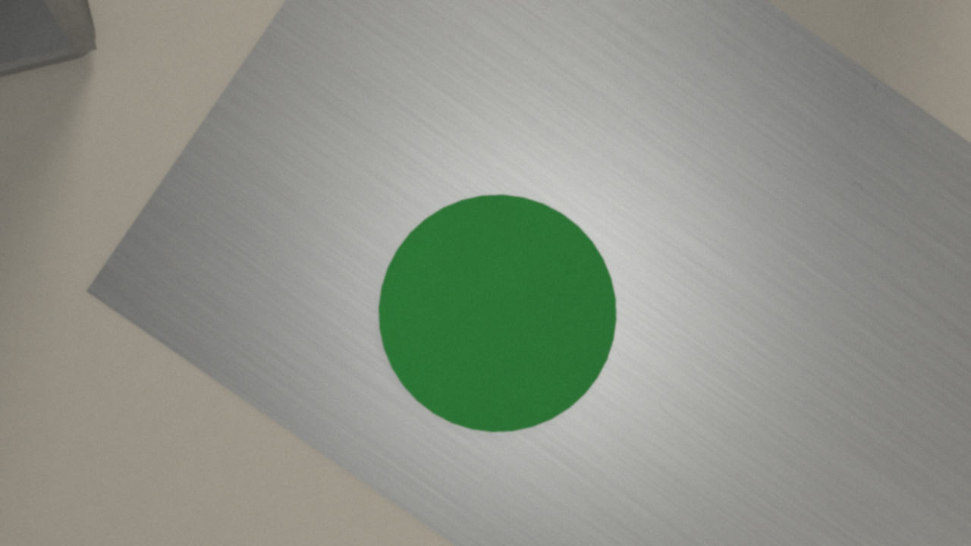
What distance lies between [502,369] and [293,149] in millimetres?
116

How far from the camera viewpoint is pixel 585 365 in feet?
1.329

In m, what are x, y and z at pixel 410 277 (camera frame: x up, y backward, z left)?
(-0.002, -0.404, 0.029)

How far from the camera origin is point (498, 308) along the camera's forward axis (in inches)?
15.93

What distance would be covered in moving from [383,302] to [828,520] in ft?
0.625

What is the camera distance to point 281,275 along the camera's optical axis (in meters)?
0.408

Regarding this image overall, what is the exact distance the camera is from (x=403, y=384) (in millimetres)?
405

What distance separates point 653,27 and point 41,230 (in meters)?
0.246

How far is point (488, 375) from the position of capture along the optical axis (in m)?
0.405

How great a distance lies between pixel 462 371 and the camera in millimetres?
405

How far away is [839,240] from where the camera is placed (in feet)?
1.338

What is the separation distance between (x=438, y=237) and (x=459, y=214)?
0.012 metres

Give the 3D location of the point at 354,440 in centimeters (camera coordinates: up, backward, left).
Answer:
(-6.4, -41.0, 5.0)

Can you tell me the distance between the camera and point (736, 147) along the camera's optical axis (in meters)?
0.407
